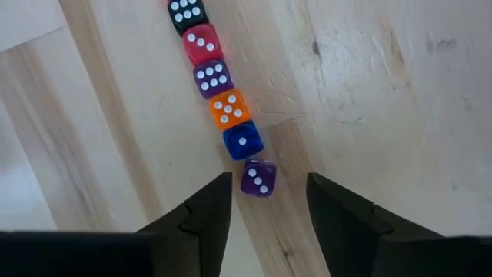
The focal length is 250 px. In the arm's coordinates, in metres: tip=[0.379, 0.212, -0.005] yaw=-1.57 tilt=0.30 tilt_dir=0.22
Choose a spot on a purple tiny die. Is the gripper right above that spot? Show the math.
Purple tiny die: at (258, 177)
Where the gripper would land: (271, 181)
Gap right in the image ≈ -0.006 m
Gap up in the image ≈ 0.003 m
Image right, in the arm's axes = (cos(yaw), sin(yaw)) = (cos(-1.57), sin(-1.57)) = (0.001, -1.000)
Image up, in the arm's axes = (-sin(yaw), cos(yaw)) = (1.000, 0.001)
Move = gap right * image right + gap up * image up = -0.006 * (0.001, -1.000) + 0.003 * (1.000, 0.001) = (0.003, 0.006) m
New position = tip + move = (0.379, 0.212) + (0.003, 0.006) = (0.382, 0.218) m
Distance to move = sqrt(0.003^2 + 0.006^2) = 0.007 m
Lined up (within 0.02 m)? 0.007 < 0.02, so yes
